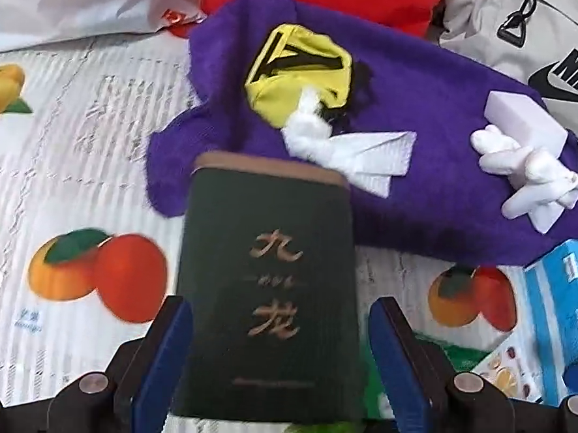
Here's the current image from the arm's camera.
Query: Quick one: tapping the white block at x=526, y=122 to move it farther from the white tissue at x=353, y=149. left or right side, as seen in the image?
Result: Left.
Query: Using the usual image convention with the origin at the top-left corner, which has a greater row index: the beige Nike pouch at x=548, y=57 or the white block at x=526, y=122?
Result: The white block.
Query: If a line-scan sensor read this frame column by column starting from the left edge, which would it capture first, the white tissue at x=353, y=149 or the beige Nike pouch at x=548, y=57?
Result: The white tissue.
